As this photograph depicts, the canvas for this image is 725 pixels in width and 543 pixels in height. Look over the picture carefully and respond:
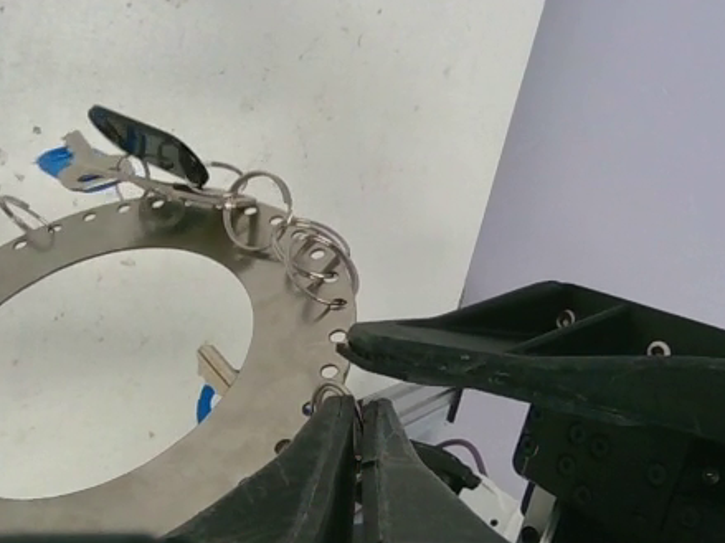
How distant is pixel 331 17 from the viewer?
48.6 centimetres

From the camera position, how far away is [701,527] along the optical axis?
17.1 centimetres

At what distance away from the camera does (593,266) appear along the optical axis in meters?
0.83

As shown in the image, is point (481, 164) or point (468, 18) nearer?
point (468, 18)

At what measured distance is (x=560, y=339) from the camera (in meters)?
0.18

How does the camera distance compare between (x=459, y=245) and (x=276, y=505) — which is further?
(x=459, y=245)

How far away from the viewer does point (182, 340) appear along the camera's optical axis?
18.04 inches

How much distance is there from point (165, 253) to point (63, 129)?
10.1 cm

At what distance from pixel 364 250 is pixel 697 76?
432 mm

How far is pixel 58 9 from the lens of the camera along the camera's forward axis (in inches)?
12.83

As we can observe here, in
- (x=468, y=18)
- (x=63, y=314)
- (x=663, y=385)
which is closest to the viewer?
(x=663, y=385)

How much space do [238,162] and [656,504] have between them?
13.38 inches

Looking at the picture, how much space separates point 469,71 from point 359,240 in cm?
20.5

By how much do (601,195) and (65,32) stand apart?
2.107ft

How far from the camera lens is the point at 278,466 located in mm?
101

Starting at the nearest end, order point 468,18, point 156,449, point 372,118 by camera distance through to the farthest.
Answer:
point 156,449, point 372,118, point 468,18

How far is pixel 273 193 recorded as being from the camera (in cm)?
48.9

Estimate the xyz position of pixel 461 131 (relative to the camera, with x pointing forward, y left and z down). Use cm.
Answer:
(70.6, -9.7, -13.5)

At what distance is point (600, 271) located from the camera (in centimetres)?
82.9

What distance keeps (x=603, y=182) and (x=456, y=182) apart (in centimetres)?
20.5

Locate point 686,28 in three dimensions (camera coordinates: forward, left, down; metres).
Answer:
(0.774, -0.348, -0.260)

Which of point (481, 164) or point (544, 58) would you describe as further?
point (544, 58)

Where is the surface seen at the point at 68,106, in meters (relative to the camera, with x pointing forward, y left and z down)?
(0.343, 0.137, -0.076)
